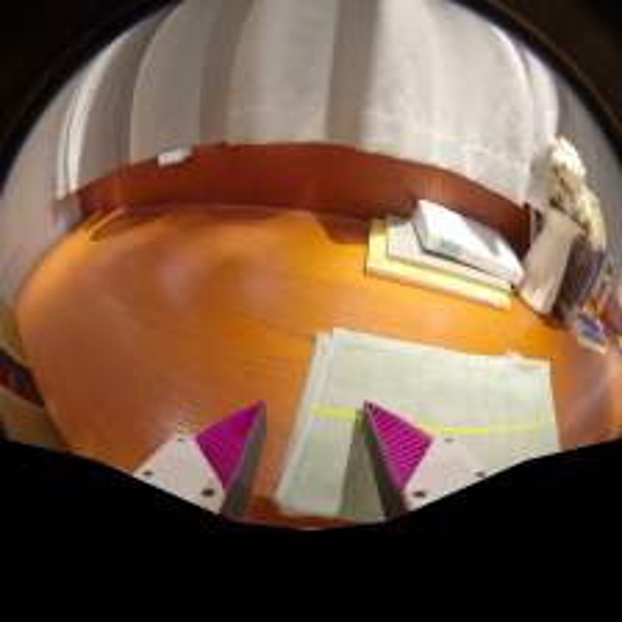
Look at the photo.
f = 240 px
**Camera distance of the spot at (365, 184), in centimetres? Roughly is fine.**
45 centimetres

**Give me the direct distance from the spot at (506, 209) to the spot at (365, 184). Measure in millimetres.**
341 millimetres

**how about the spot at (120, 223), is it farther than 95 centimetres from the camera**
no

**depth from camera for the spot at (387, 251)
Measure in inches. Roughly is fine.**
14 inches

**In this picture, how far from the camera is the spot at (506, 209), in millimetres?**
372 millimetres

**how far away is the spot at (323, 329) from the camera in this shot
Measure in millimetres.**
275 millimetres

